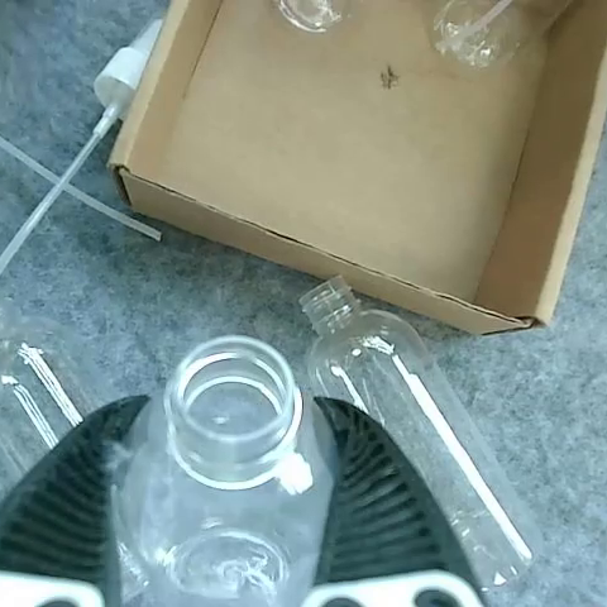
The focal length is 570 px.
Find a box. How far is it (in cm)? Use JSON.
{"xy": [339, 165], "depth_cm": 23.4}
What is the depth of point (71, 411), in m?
0.211
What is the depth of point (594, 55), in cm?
21.2
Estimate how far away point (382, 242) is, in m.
0.230
